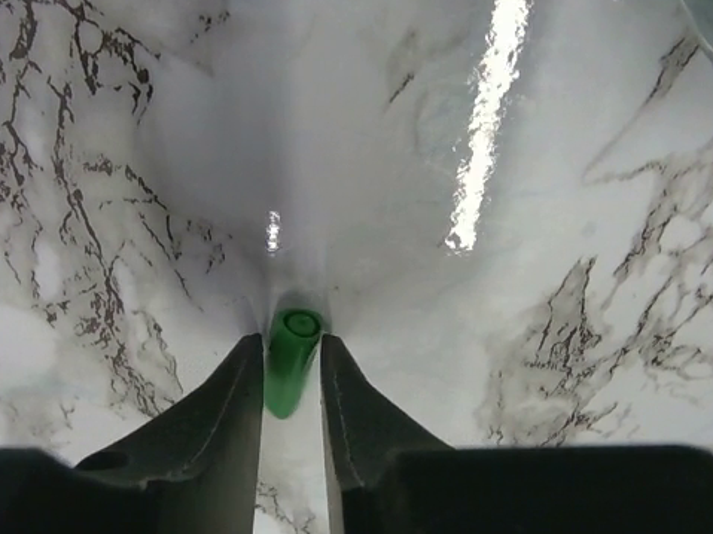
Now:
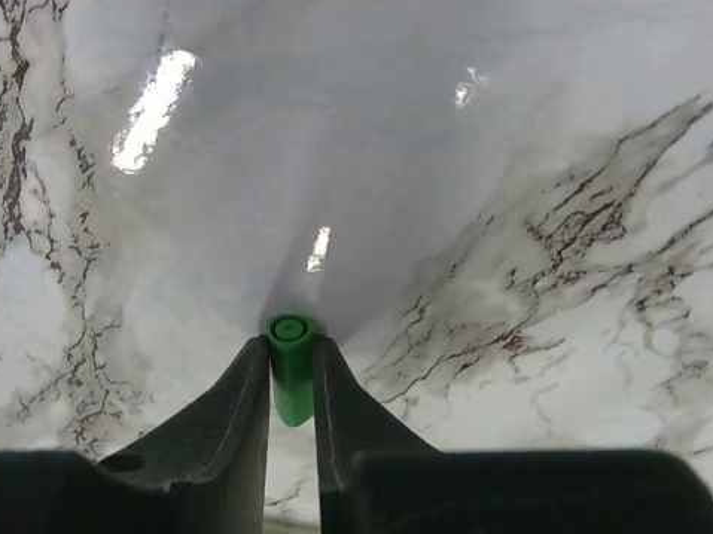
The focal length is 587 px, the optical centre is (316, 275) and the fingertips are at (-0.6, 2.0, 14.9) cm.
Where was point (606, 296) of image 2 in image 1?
[623, 369]
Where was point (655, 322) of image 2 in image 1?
[678, 364]
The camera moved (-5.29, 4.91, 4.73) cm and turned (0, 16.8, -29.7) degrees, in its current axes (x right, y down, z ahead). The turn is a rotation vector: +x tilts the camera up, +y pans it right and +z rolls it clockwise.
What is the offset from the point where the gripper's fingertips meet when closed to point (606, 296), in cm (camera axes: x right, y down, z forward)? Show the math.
Match in image 1: (623, 369)
Lens distortion: small
With the camera's turn undone = (623, 369) rotated by (0, -16.8, 29.7) degrees = (358, 448)
Parallax in x = 358 - 606 = -248 px
Pixels from centre = 358 - 316 = 42 px
Depth = (focal length * move right - pixels from centre * move ahead) / parallax = (587 * (-5.29) - 42 * 4.73) / (-248) = (-3105.23 - 198.66) / (-248) = -3303.89 / (-248) = 13.3 cm
Right of the camera = (x - centre x) * depth / focal length = (606 - 316) * 13.3 / 587 = 6.6 cm
Down from the camera = (y - centre y) * depth / focal length = (296 - 275) * 13.3 / 587 = 0.5 cm
From the fingertips = (right, down, depth) - fingertips = (6.6, 0.5, 13.3) - (-0.6, 2.0, 14.9) = (7.2, -1.5, -1.6) cm
Between the fingers? no
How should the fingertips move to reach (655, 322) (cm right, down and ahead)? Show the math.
Match in image 1: (678, 364)
Lens distortion: small
With the camera's turn undone = (678, 364) rotated by (0, -16.8, 29.7) degrees = (400, 464)
Parallax in x = 400 - 655 = -255 px
Pixels from centre = 400 - 316 = 84 px
Depth = (focal length * move right - pixels from centre * move ahead) / parallax = (587 * (-5.29) - 84 * 4.73) / (-255) = (-3105.23 - 397.32) / (-255) = -3502.55 / (-255) = 13.7 cm
Right of the camera = (x - centre x) * depth / focal length = (655 - 316) * 13.7 / 587 = 7.9 cm
Down from the camera = (y - centre y) * depth / focal length = (322 - 275) * 13.7 / 587 = 1.1 cm
From the fingertips = (right, down, depth) - fingertips = (7.9, 1.1, 13.7) - (-0.6, 2.0, 14.9) = (8.5, -0.9, -1.2) cm
Between the fingers? no
